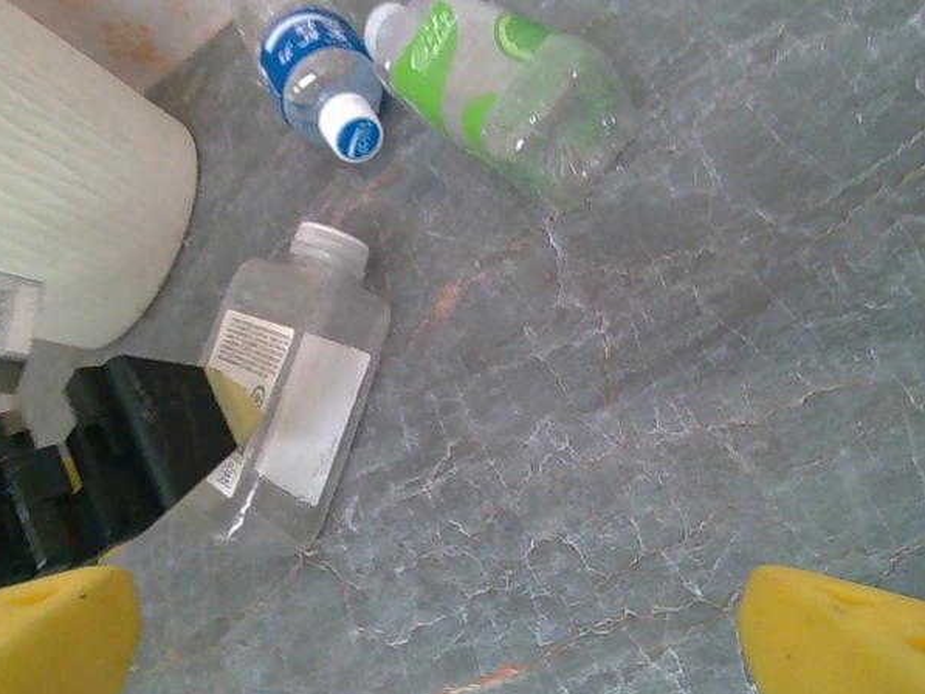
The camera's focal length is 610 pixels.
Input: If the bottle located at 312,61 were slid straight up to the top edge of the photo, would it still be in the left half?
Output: Yes
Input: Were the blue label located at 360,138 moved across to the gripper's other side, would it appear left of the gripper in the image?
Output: No
